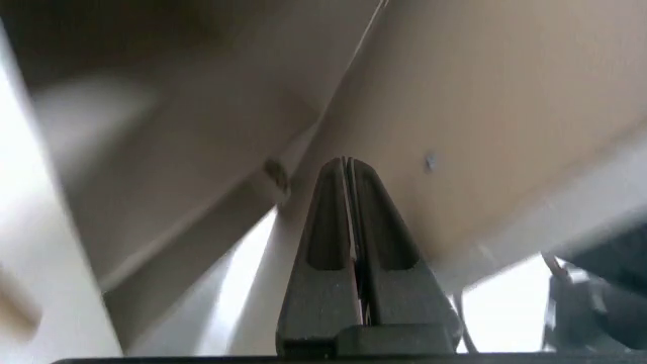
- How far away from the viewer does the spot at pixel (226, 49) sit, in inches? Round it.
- About 20 in.
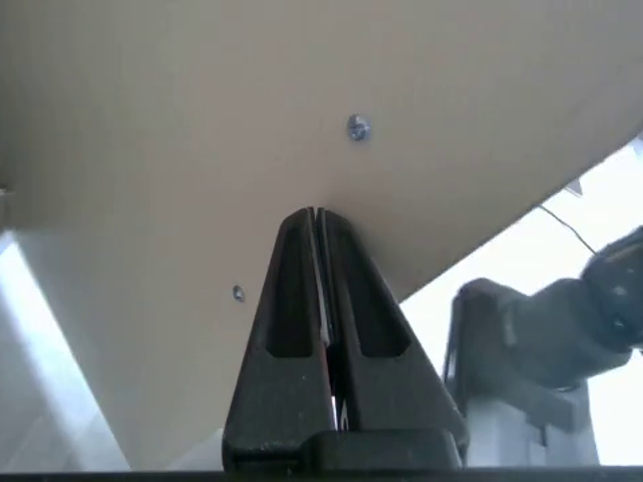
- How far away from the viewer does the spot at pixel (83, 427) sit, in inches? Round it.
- About 23 in.
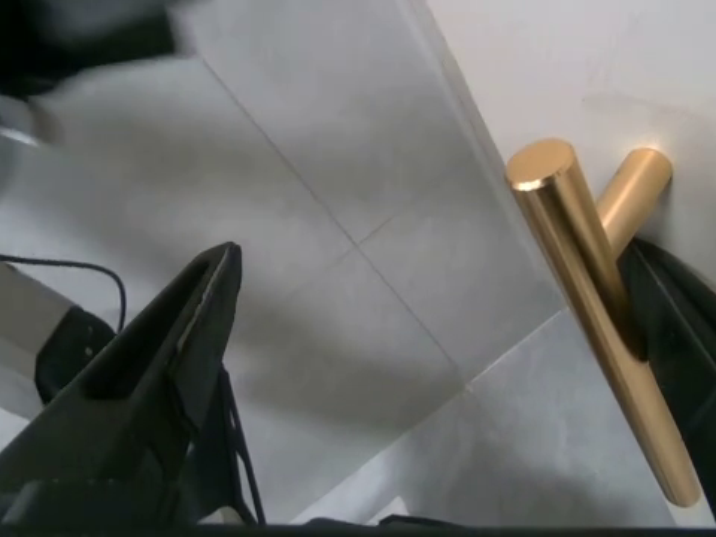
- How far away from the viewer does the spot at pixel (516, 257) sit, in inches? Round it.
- About 30 in.
